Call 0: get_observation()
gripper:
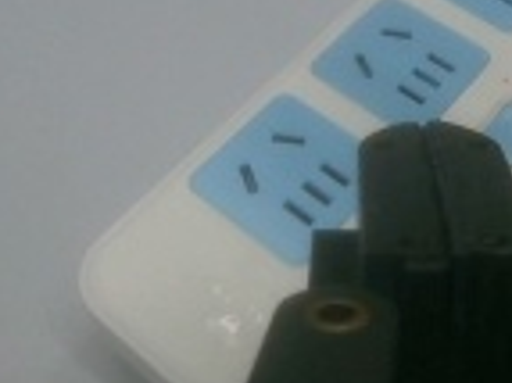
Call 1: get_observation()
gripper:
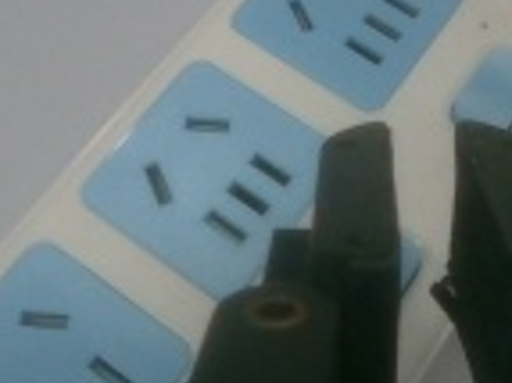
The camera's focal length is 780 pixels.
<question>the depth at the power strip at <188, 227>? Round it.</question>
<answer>14cm</answer>
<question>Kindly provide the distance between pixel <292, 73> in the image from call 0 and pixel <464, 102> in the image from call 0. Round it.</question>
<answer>4cm</answer>
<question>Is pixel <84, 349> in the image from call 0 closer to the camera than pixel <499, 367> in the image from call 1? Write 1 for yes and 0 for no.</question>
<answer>0</answer>
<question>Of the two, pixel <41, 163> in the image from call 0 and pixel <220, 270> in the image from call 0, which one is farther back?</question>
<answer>pixel <41, 163> in the image from call 0</answer>
